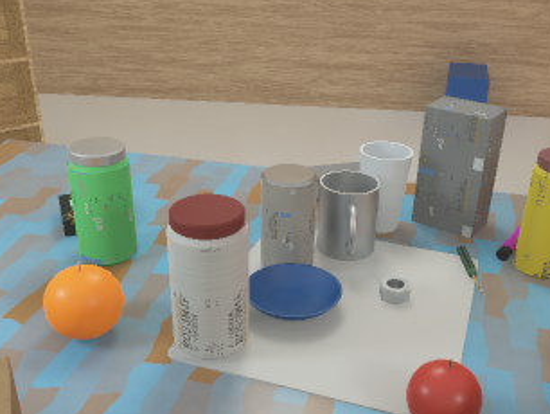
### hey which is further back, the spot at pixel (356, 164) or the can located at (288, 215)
the spot at pixel (356, 164)

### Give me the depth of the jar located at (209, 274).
0.596 m

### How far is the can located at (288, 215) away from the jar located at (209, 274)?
0.176 m

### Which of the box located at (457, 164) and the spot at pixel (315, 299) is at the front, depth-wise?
the spot at pixel (315, 299)

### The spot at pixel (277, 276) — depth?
0.763 m

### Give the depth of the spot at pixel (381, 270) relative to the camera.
0.801 m

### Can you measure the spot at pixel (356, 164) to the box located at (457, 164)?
0.200 m

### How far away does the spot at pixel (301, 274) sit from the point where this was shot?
0.766 m

